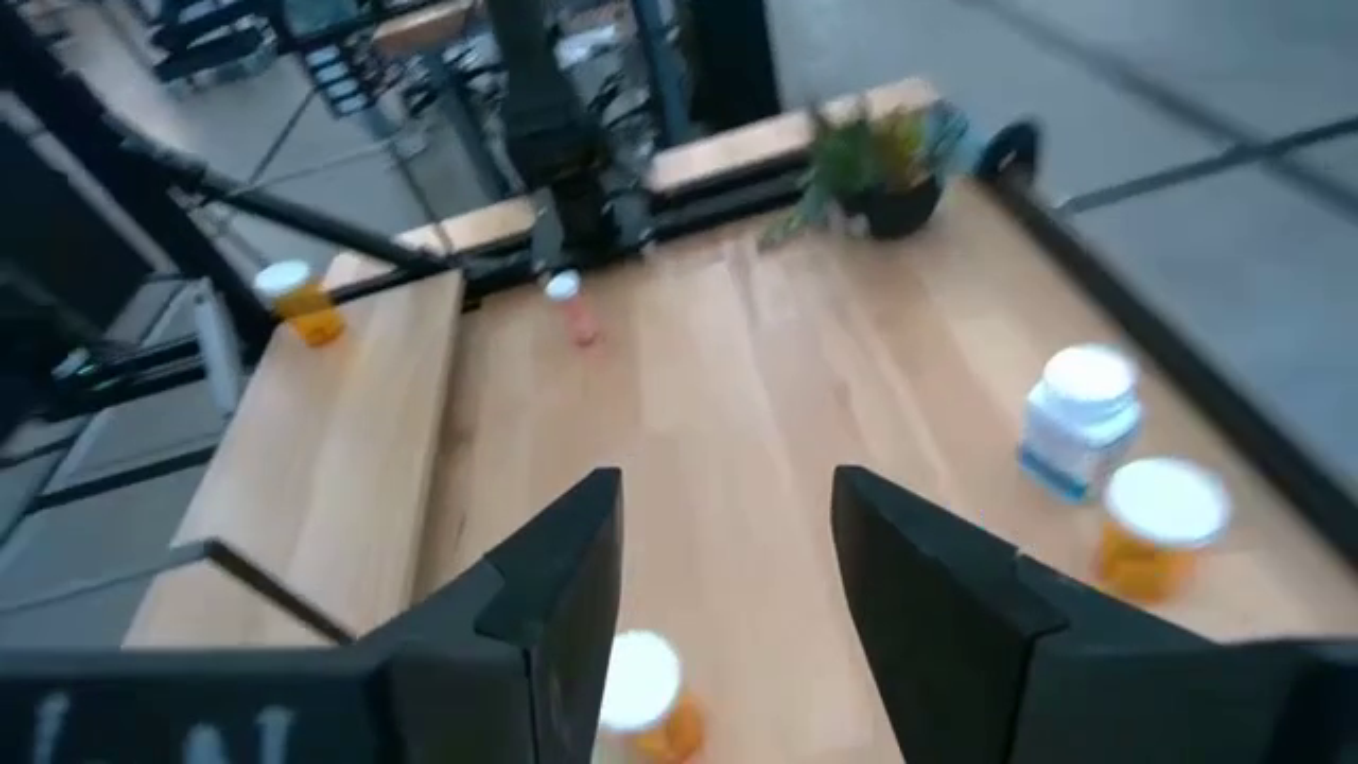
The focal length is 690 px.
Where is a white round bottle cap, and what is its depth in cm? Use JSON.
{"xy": [285, 274], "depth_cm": 60.7}
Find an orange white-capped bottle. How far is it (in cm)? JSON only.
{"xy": [648, 712], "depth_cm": 30.6}
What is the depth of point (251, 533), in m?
0.487
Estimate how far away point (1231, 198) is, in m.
1.795
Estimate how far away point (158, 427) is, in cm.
230.4
